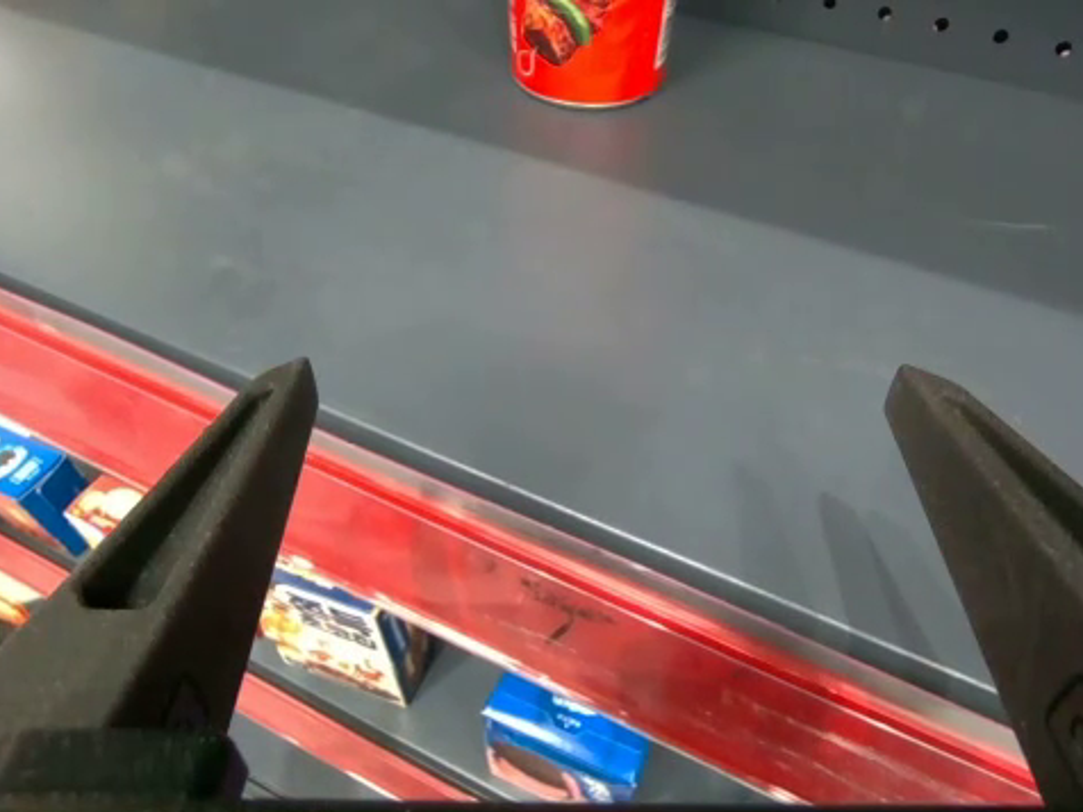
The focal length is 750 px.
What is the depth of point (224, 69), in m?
0.29
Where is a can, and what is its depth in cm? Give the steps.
Location: (590, 44)
Opposite edges: (513, 54), (665, 54)
Size in pixels = 665 - 513 = 152 px
True size: about 6.1 cm
Depth = focal length * true size / size in pixels = 750 * 6.1 / 152 = 30.1 cm
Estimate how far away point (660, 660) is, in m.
0.17
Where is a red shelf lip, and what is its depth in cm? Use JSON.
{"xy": [731, 690], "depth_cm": 16.5}
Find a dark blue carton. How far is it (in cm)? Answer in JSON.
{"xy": [565, 751], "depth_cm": 40.2}
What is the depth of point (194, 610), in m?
0.08
